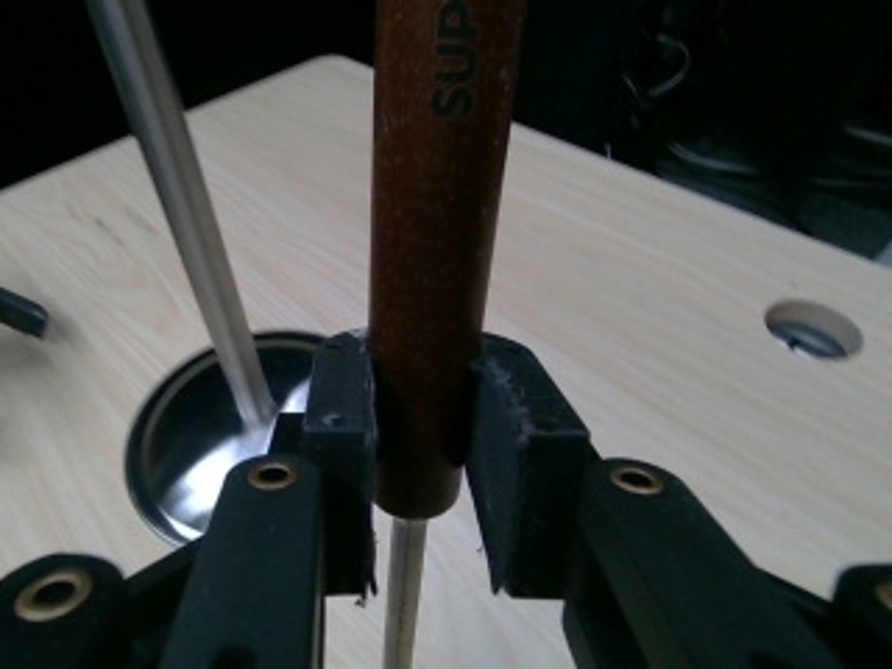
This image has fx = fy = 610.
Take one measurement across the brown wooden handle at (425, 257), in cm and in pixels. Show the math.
Physical size: about 1.6 cm
Endpoints: (370, 256), (487, 259)
Size in pixels = sqrt((487 - 370)^2 + (259 - 256)^2) = 117 px
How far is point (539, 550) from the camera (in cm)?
7.5
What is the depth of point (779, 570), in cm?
25.8
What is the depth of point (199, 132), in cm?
58.1
